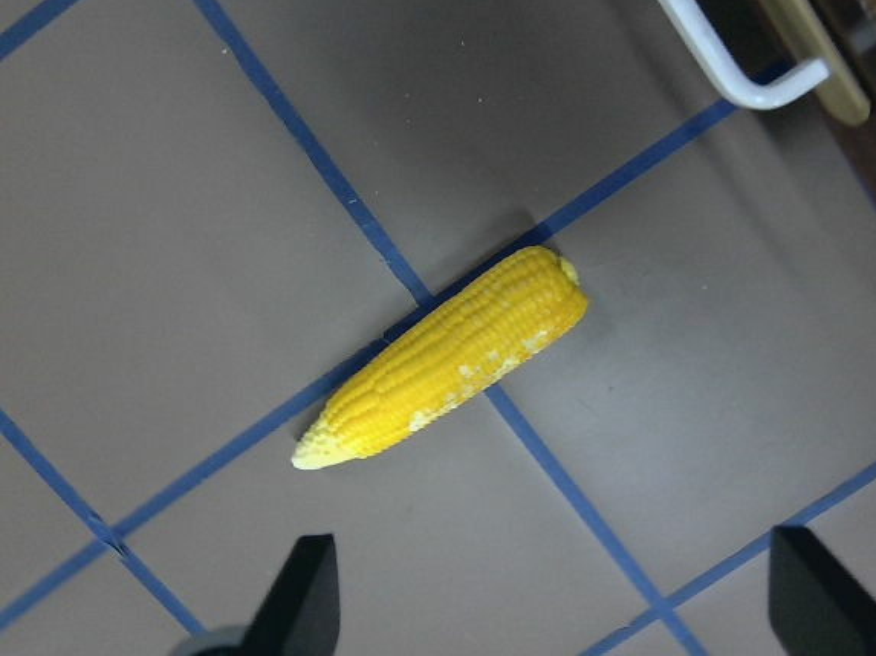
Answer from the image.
Operator: A lid slides in horizontally and hides the white handle only after hiding the corn. From which side of the image does it enter: right or left?
Robot: Left.
Operator: To move the corn onto the spot of the white handle by the shortest path, which way does it go in the image, left or right?
Robot: Right.
Operator: If both were identical tools, which would look smaller to this wrist camera, the white handle or the corn?
Robot: The corn.
Operator: Rebuilding this photo as paper cutout layers, should the corn be placed in front of the white handle?
Robot: No.
